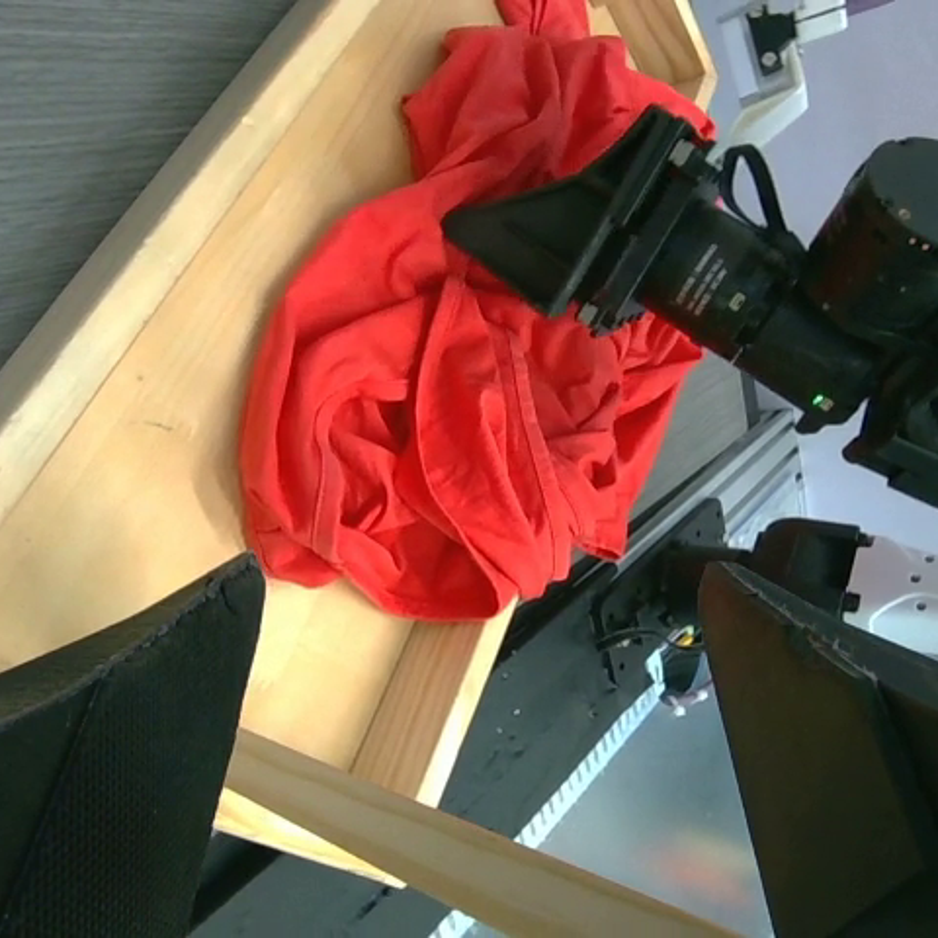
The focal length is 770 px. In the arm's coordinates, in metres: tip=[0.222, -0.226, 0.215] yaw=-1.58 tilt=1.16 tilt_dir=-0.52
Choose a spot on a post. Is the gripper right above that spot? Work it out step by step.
Post: pixel (466, 851)
Where the gripper would land: (88, 540)
Gap right in the picture ≈ 0.011 m
Gap up in the picture ≈ -0.063 m
Picture right, in the arm's axes = (cos(yaw), sin(yaw)) = (cos(-1.58), sin(-1.58)) = (-0.009, -1.000)
Picture up, in the arm's axes = (-sin(yaw), cos(yaw)) = (1.000, -0.009)
Move = gap right × picture right + gap up × picture up = 0.011 × (-0.009, -1.000) + (-0.063) × (1.000, -0.009) = (-0.063, -0.010) m
Goal = tip + move = (0.222, -0.226) + (-0.063, -0.010) = (0.159, -0.236) m
Length of the move = √((-0.063)² + (-0.010)²) = 0.064 m
Lined up (within 0.02 m)? 0.064 ≥ 0.02, so no
